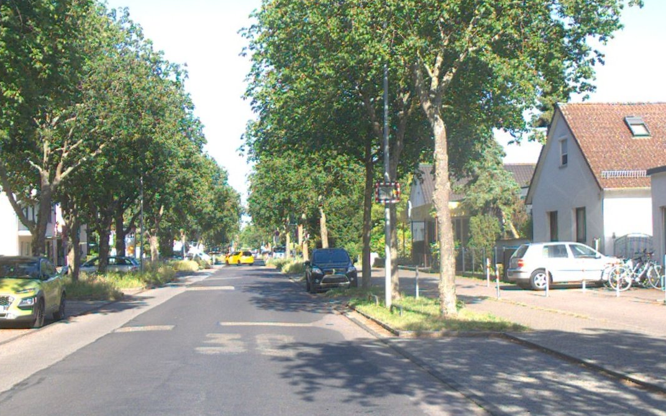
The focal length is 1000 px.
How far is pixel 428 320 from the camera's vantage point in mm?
19309

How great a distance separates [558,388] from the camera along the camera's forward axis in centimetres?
1123

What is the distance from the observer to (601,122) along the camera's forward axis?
125 feet

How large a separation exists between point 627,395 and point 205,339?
8.81 meters

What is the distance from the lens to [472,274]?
4292cm

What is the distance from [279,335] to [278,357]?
12.5ft

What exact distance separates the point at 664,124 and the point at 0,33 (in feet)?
90.0

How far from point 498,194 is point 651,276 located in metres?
19.5

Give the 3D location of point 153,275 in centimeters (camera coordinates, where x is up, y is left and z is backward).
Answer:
(-339, 941, -5214)

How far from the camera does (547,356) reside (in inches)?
569

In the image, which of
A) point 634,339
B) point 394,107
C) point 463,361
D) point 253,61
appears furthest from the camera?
point 394,107

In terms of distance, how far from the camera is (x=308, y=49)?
1814 centimetres

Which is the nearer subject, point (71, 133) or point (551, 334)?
point (551, 334)

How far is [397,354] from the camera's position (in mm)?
15475

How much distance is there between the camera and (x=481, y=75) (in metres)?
21.0

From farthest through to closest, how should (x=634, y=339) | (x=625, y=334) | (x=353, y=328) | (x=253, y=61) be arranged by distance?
(x=253, y=61), (x=353, y=328), (x=625, y=334), (x=634, y=339)

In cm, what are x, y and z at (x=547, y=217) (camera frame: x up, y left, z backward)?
(-37, -880, -4170)

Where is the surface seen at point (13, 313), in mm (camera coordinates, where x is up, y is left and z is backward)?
(-2220, 7024, -21782)

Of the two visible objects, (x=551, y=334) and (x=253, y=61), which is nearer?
(x=551, y=334)

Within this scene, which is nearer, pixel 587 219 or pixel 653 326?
pixel 653 326

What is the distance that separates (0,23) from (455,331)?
10291mm

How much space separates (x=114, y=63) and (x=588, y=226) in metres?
19.9

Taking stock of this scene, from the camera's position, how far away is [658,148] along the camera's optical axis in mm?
36681
